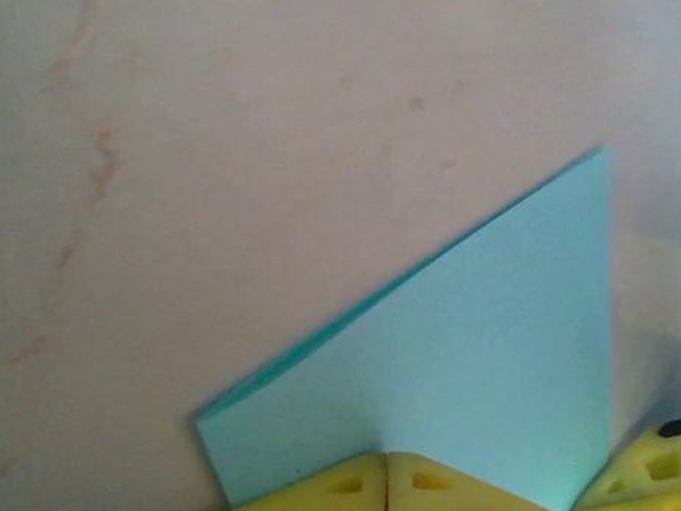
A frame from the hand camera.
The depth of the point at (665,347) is 17.3 centimeters.
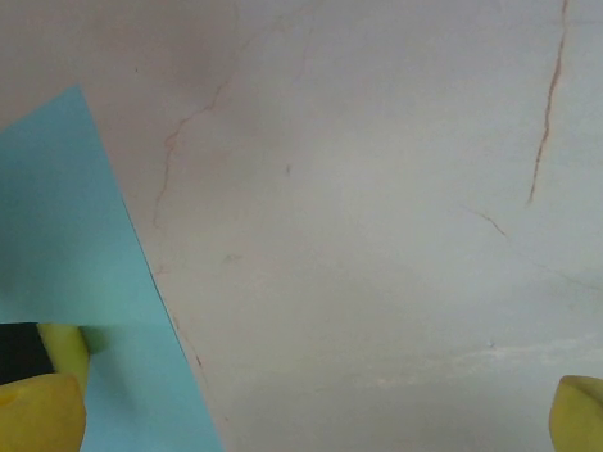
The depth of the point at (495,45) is 10.1 centimeters.
